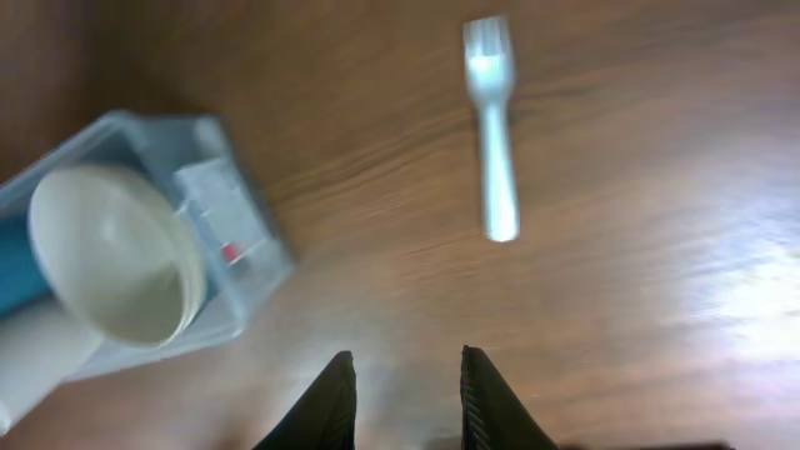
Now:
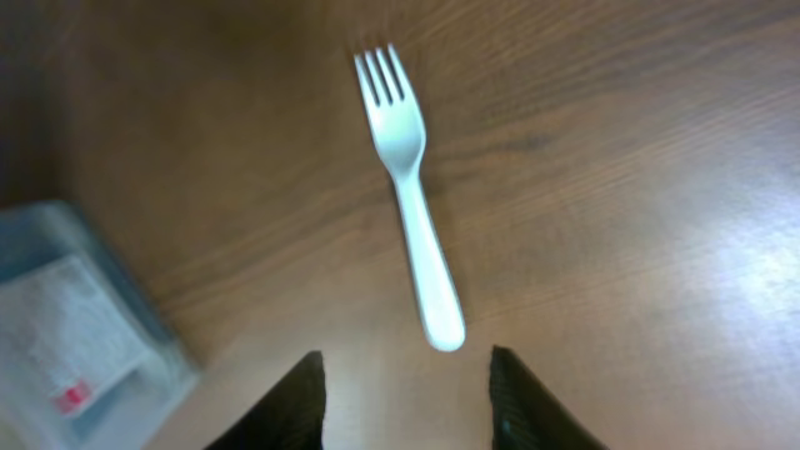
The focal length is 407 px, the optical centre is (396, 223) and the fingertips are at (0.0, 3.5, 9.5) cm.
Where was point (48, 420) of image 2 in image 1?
[218, 262]
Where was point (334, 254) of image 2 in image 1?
[424, 168]
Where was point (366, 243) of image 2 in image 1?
[451, 160]
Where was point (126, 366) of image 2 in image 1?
[255, 245]
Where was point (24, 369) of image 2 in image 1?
[204, 226]
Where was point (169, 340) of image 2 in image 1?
[275, 236]
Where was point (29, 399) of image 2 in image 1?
[208, 246]
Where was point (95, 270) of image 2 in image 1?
[235, 171]
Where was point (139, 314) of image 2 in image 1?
[260, 210]
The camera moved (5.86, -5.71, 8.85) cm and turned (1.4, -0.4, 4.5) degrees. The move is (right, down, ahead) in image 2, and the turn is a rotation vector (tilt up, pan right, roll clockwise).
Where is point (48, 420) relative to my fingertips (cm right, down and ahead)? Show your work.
Same point in image 1: (218, 262)
Lens distortion: small
Corrected for the turn = (218, 262) rotated by (-1.4, 0.4, -4.5) degrees = (225, 286)
Parallax in x = 225 − 48 = 177 px
Pixels from centre = 225 − 396 = -171 px
Depth = (focal length × move right − pixels from centre × move ahead) / parallax = (407 × 5.86 − (-171) × 8.85) / 177 = (2385.02 − (-1513.35)) / 177 = 3898.37 / 177 = 22.0 cm
Right of the camera ≈ -19.0 cm
Down from the camera ≈ 10.8 cm
Offset = (right, down, depth) − fingertips = (-19.0, 10.8, 22.0) − (0.0, 3.5, 9.5) = (-19.0, 7.3, 12.5) cm
Would closing now pinch that exact spot? no
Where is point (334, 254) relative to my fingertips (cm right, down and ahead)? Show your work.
Same point in image 1: (424, 168)
Lens distortion: small
Corrected for the turn = (424, 168) rotated by (-1.4, 0.4, -4.5) degrees = (423, 176)
Parallax in x = 423 − 334 = 89 px
Pixels from centre = 423 − 396 = 27 px
Depth = (focal length × move right − pixels from centre × move ahead) / parallax = (407 × 5.86 − 27 × 8.85) / 89 = (2385.02 − 238.95) / 89 = 2146.07 / 89 = 24.1 cm
Right of the camera = (x − centre x) × depth / focal length = (334 − 396) × 24.1 / 407 = -3.7 cm
Down from the camera = (y − centre y) × depth / focal length = (254 − 223) × 24.1 / 407 = 1.8 cm
Offset = (right, down, depth) − fingertips = (-3.7, 1.8, 24.1) − (0.0, 3.5, 9.5) = (-3.7, -1.7, 14.6) cm
Would closing now pinch that exact spot? no
